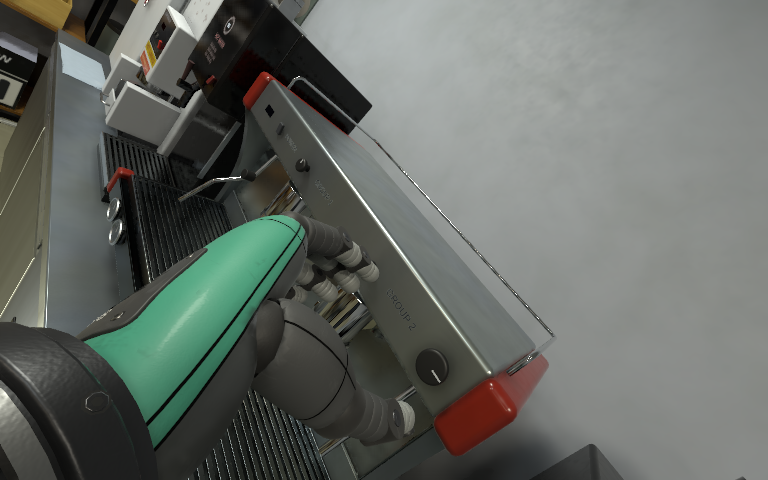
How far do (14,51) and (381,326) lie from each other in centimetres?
256.1

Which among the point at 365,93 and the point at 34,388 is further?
the point at 365,93

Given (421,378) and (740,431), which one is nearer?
(421,378)

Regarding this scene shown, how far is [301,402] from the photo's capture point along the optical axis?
0.097 meters

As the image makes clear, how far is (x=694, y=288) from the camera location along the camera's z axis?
70.8cm

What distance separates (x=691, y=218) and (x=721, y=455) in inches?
19.92

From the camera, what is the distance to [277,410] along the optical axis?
0.588m

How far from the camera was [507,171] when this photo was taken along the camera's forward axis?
0.992 meters

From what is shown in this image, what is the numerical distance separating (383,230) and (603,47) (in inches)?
37.67

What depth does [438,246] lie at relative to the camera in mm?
725

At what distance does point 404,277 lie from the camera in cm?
45.3

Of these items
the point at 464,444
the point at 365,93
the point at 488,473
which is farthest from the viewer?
the point at 365,93

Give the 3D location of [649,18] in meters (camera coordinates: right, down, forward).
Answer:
(0.747, -0.623, 0.869)

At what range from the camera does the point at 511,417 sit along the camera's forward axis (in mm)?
342

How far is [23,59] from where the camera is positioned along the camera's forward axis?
5.491 ft

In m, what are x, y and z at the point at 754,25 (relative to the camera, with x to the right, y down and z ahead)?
(0.897, -0.519, 0.747)

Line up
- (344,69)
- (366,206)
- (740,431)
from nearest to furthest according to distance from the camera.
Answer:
(366,206) → (740,431) → (344,69)

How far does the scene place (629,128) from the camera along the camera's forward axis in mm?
840

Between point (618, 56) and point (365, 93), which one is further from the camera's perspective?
point (365, 93)

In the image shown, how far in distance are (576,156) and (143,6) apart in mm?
1754

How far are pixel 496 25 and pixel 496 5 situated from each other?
0.289ft

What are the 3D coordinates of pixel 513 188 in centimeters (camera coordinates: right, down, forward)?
(40.7, -16.2, 97.0)

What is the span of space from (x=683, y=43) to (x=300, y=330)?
1.218 m
